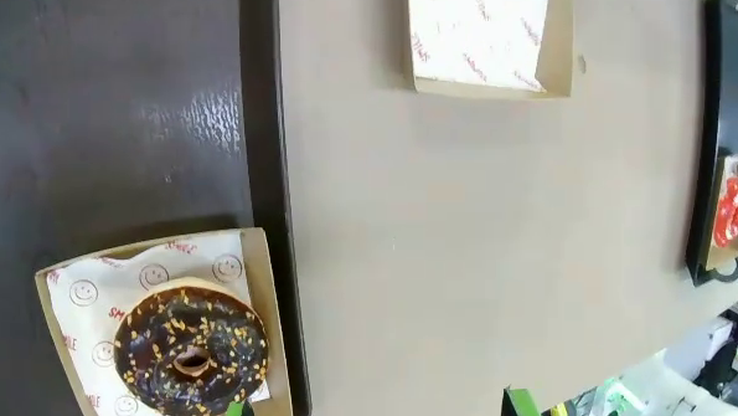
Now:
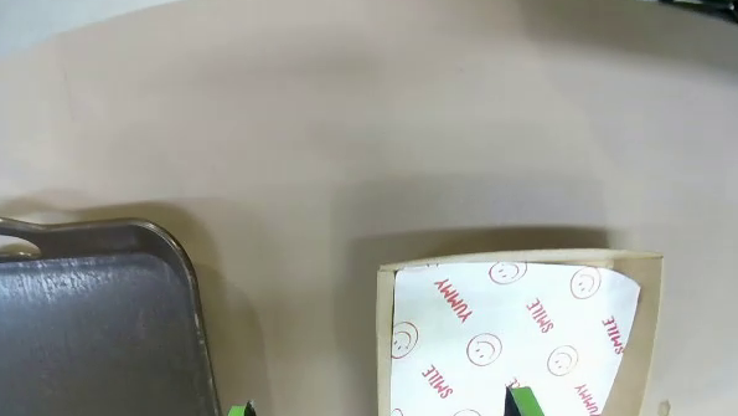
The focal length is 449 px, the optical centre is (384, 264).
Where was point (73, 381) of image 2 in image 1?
out of view
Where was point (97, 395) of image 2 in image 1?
[119, 2]
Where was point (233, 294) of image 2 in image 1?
out of view
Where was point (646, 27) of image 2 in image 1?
out of view
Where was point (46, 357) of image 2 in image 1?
out of view
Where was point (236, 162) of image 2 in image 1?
out of view
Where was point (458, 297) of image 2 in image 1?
out of view
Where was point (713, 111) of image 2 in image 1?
out of view
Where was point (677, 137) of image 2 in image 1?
out of view
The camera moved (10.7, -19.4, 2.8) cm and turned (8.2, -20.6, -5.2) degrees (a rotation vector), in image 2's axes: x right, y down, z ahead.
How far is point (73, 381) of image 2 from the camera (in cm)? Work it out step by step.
Same point in image 1: out of view, so can't triangulate
Depth by eye ≈ 20.8 cm
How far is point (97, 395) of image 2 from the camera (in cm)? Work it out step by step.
Same point in image 1: (119, 2)
Lens distortion: too large to triangulate
Depth by eye ≈ 21.0 cm
